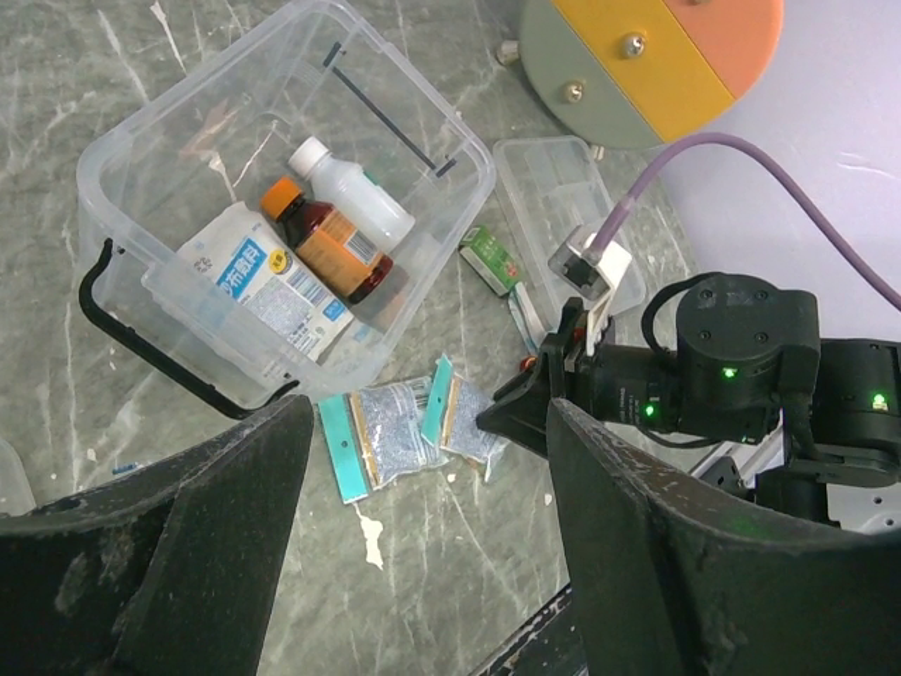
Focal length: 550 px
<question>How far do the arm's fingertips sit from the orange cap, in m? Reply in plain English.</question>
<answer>Estimated at 0.288 meters.</answer>
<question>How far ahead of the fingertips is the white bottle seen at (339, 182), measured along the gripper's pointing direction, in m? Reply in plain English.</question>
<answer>Looks like 0.267 meters.</answer>
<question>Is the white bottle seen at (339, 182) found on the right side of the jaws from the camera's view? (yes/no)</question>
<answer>no</answer>
